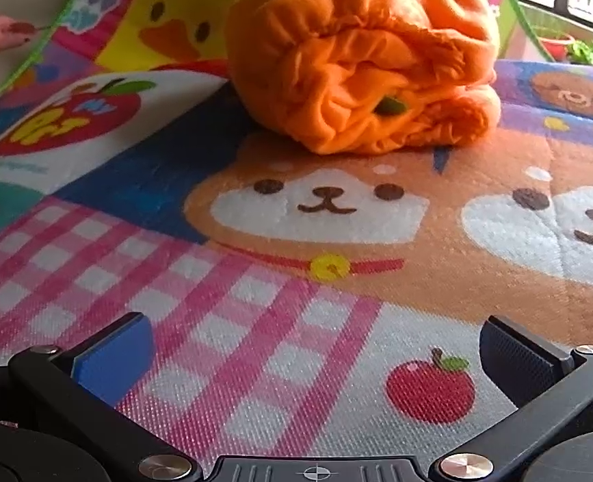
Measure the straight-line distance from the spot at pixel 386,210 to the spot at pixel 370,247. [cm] 3.2 cm.
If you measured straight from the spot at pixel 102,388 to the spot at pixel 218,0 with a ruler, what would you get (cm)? 62.8 cm.
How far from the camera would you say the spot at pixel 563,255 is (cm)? 21.4 cm.
